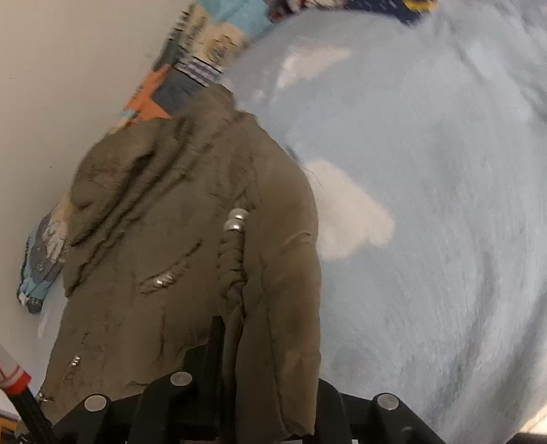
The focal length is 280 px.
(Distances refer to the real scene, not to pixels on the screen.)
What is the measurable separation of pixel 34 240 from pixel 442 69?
1406 mm

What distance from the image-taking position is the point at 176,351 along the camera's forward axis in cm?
18.0

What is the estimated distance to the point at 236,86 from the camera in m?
0.534

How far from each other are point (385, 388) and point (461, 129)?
0.185 metres

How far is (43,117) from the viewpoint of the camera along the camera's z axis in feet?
2.924

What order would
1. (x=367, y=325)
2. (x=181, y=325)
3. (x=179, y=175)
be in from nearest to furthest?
1. (x=367, y=325)
2. (x=181, y=325)
3. (x=179, y=175)

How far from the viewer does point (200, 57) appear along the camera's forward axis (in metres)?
0.633

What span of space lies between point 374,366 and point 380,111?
20.8 cm

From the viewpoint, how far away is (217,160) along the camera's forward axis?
30.0cm

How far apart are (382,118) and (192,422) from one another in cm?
25.1

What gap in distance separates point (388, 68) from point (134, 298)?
37.3 centimetres

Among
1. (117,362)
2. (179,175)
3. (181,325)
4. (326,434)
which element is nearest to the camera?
(326,434)

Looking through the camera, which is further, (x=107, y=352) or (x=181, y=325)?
(x=107, y=352)

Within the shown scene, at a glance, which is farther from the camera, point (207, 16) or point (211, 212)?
point (207, 16)

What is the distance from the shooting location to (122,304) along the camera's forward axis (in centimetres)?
26.9

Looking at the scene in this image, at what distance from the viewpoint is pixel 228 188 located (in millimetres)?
248

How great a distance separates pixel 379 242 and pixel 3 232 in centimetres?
162.0

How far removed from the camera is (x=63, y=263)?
0.825 metres

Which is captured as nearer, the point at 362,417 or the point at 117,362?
the point at 362,417

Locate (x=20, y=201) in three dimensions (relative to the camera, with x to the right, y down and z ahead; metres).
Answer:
(-1.336, -0.158, 1.036)

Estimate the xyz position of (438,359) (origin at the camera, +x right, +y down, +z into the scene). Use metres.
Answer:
(0.090, 0.068, 0.115)

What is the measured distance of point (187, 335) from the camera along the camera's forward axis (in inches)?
7.15

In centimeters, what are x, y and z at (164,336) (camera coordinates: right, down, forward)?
(-8.5, 9.1, 19.6)
